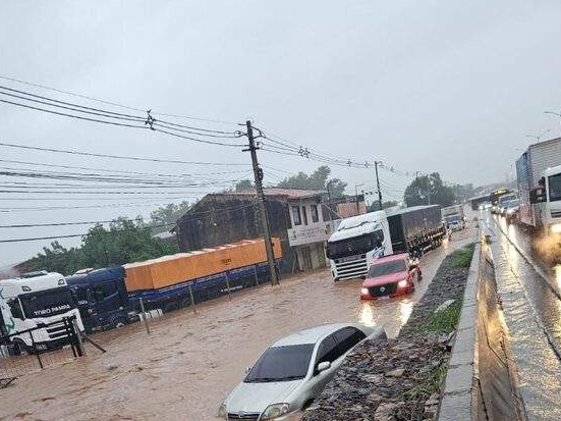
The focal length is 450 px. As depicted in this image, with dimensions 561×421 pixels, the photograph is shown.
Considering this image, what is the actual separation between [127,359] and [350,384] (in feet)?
41.7

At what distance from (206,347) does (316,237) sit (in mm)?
24289

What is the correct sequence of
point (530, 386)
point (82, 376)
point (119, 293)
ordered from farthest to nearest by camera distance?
point (119, 293) → point (82, 376) → point (530, 386)

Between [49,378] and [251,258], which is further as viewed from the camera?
[251,258]

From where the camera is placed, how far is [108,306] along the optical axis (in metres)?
26.3

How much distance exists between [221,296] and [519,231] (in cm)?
2172

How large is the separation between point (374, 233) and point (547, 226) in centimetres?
905

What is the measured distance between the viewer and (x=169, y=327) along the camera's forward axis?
23110 mm

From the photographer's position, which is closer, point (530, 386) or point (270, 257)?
point (530, 386)

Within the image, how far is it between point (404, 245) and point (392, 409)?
82.0ft

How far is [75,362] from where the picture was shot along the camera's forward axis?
1701cm

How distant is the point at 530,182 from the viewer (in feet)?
66.7

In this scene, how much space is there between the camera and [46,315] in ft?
68.2

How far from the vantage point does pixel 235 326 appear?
20.1m

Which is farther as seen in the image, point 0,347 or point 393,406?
point 0,347

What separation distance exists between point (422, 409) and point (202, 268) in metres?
27.6

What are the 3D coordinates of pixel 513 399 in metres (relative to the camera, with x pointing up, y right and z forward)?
(-2.44, 3.02, 5.81)

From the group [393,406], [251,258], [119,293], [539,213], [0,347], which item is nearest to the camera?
[393,406]

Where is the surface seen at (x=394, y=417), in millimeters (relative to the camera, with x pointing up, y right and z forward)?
(-2245, 1237, 4867)

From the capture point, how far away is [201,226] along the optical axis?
47507mm

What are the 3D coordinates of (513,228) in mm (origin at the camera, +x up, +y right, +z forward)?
(-1450, 18296, 35318)

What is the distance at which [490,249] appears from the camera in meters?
23.7

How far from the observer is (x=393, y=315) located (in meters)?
15.6
